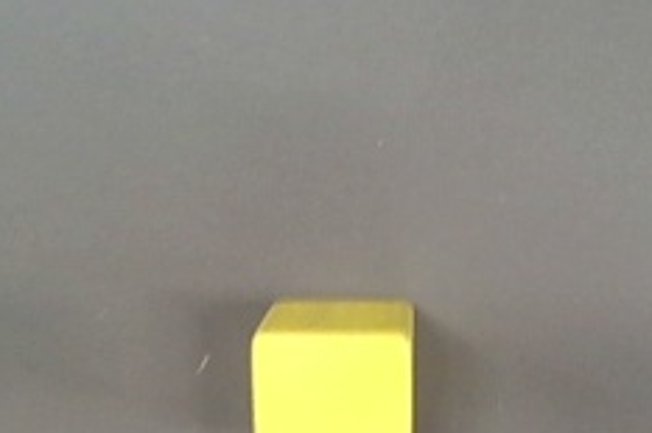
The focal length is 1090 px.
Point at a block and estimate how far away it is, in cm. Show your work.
Position in the image: (331, 361)
Opposite edges: (253, 392), (412, 392)
Span in the image = 412 - 253 = 159 px
Real span ≈ 4.9 cm
Depth = focal length * real span / span in the image = 1090 * 4.9 / 159 = 33.6 cm
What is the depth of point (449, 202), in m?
0.368
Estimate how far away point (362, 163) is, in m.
0.366
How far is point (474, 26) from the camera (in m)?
0.353
